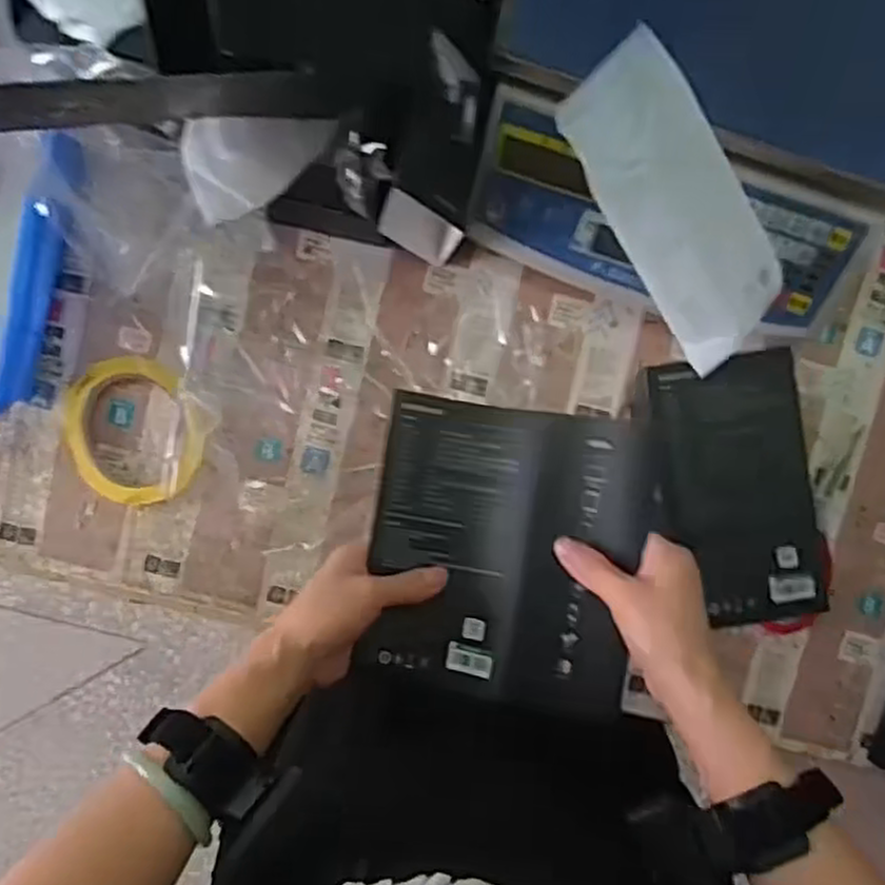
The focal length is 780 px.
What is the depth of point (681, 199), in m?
0.450
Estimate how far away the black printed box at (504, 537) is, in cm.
47.8
